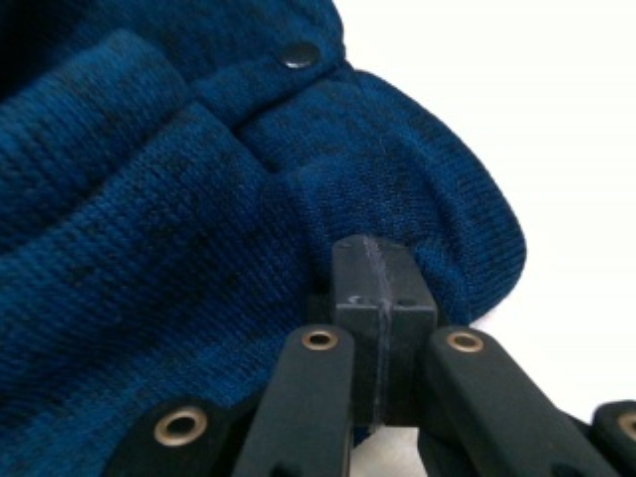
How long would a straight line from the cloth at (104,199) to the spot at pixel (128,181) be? Best guess: 0.01 m.
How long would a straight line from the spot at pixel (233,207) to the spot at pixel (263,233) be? Best guess: 0.01 m.
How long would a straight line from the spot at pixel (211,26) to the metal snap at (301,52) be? Best guess: 0.04 m.
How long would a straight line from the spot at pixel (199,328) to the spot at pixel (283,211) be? Best guess: 0.04 m.
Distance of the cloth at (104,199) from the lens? Roughly 0.10 m.
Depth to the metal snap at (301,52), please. The camera is 0.16 m from the metal snap at (301,52).
